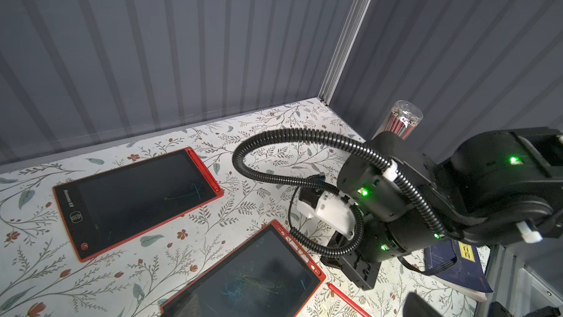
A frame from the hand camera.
Lining my fingers up with the red tablet at 113,205 takes a sideways move of 0.31 m to the left.
Measured left/right from the fingertips, the red stylus at 346,299 sits 0.08 m to the right.
The approach depth from the fingertips to the red tablet at 113,205 is about 0.24 m.
To be level with the red stylus at 346,299, the gripper must still advance 0.18 m.
